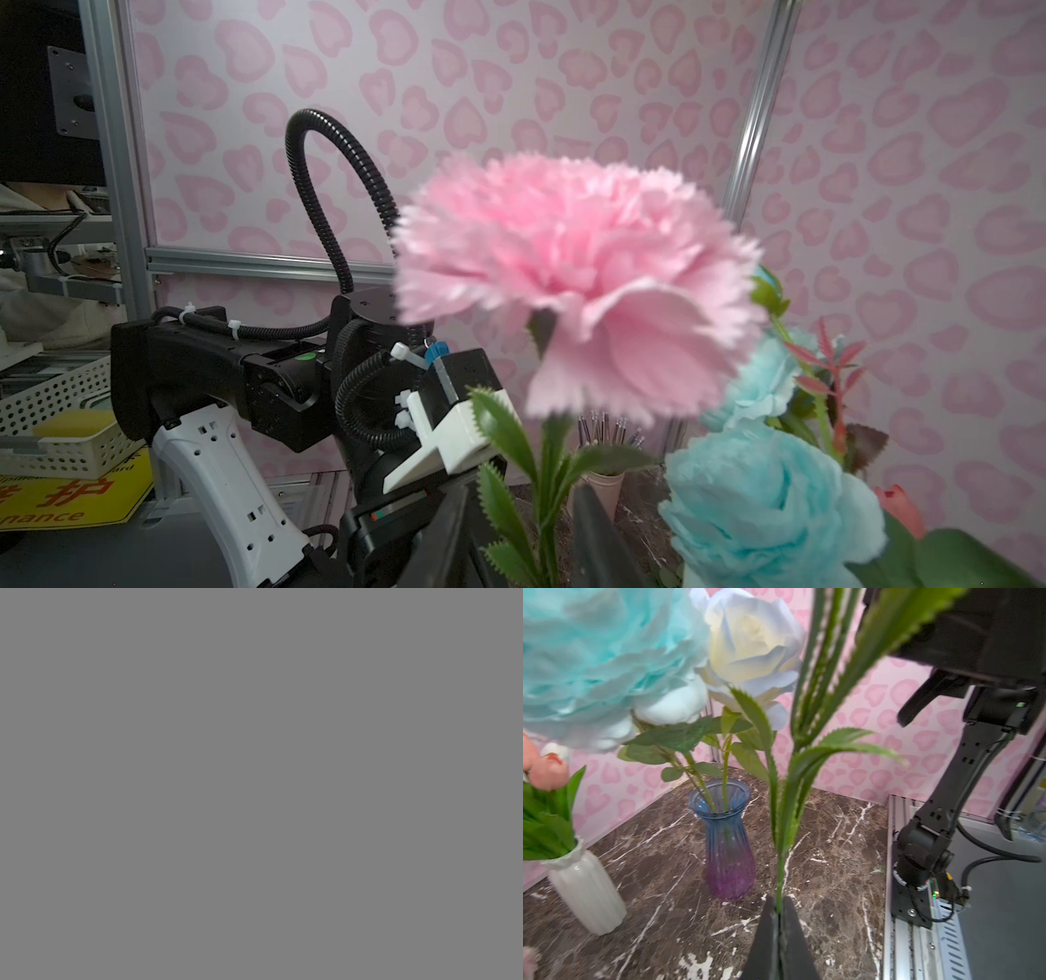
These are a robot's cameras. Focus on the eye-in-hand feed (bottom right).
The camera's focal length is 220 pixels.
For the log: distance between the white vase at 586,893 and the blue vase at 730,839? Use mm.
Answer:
Best guess: 234 mm.
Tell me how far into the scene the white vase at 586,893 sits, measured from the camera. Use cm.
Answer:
34.1 cm or so.
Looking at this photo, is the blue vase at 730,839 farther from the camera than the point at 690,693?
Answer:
yep
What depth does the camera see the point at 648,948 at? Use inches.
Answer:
It's about 15.0 in away.
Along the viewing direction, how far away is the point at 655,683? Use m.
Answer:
Its depth is about 0.080 m.
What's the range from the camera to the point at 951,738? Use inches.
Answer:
25.0 in from the camera.
